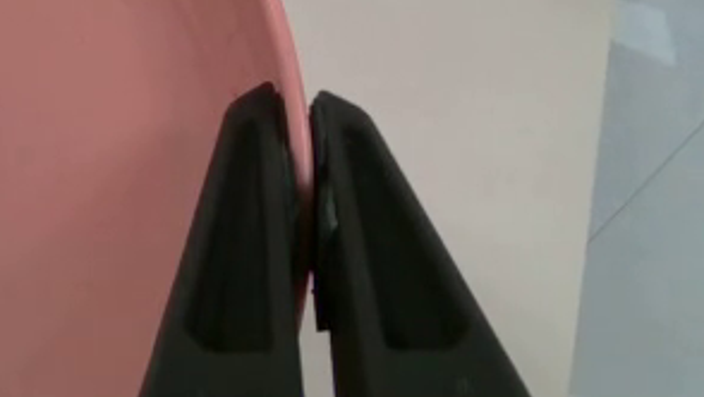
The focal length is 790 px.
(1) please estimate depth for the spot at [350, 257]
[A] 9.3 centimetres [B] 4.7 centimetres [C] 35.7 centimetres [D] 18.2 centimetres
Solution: A
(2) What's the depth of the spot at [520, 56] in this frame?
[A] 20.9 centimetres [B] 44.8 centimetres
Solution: B
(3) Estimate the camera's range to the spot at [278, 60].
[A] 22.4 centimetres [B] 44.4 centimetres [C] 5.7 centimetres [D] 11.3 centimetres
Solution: D
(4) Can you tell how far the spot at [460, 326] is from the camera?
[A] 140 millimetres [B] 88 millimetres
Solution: B
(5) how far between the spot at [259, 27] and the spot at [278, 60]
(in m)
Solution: 0.009 metres
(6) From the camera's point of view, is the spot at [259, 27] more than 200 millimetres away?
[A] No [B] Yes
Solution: A
